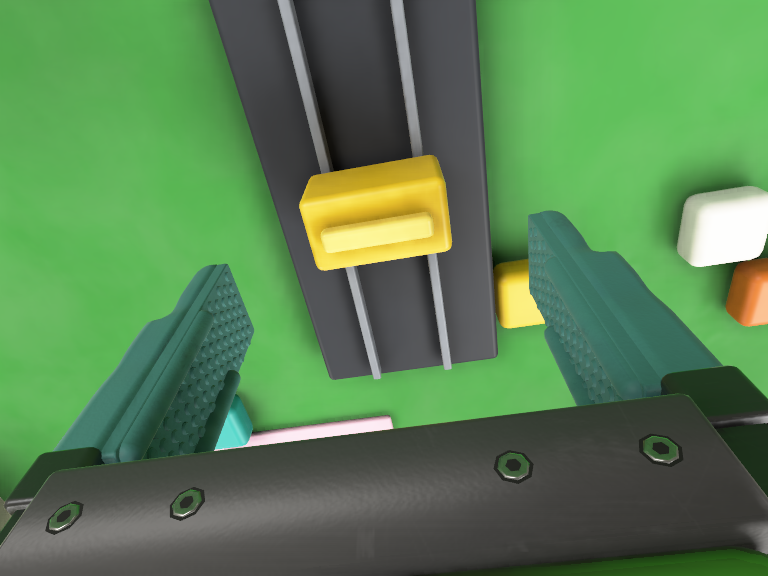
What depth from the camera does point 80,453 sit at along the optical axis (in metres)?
0.086

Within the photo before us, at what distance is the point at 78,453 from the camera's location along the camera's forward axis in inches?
3.38

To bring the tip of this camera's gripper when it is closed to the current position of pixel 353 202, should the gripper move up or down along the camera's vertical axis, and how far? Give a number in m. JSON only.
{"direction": "up", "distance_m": 0.025}

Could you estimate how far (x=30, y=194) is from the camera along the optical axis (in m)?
0.212

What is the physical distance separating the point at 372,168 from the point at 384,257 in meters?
0.034

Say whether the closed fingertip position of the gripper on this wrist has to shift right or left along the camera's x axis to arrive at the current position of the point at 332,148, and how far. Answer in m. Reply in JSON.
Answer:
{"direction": "left", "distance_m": 0.019}

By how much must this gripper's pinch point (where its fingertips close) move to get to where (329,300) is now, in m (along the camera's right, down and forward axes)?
(-0.025, 0.010, 0.068)

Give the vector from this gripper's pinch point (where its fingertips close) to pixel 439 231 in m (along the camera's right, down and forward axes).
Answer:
(0.020, -0.016, 0.007)

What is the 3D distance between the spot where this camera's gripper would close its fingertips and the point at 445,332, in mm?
79

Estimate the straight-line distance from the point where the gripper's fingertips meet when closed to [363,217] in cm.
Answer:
2.1

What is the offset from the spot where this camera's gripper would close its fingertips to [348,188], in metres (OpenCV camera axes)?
(-0.011, -0.030, 0.005)

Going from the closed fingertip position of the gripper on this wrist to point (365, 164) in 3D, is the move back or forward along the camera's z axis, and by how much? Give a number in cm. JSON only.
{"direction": "forward", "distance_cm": 3.4}

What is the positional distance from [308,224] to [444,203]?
0.047 meters

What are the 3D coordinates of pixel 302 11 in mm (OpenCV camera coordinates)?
(-28, -94, 159)

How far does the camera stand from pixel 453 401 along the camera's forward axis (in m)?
0.282

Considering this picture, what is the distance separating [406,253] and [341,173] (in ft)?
0.130

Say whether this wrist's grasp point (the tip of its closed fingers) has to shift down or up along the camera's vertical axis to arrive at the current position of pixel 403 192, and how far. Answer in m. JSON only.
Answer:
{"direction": "up", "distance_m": 0.028}

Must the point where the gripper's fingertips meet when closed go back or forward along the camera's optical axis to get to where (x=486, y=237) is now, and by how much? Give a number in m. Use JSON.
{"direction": "forward", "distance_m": 0.051}

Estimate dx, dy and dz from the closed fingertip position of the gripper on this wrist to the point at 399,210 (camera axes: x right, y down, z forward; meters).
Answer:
(0.006, -0.022, 0.003)

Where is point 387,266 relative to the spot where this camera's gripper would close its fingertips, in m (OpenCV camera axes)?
(0.003, -0.006, 0.058)
